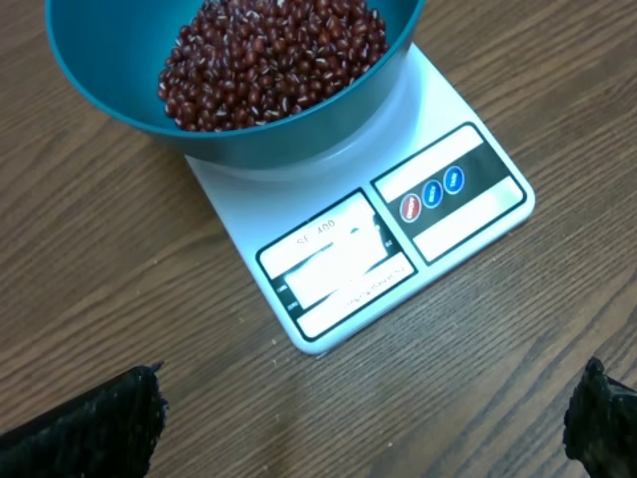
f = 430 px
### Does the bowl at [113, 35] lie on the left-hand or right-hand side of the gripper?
Left

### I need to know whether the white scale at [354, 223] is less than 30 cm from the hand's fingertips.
Yes

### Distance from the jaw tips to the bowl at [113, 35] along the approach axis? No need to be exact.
6 in

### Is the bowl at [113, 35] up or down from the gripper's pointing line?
Up

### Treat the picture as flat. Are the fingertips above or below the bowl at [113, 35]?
Below

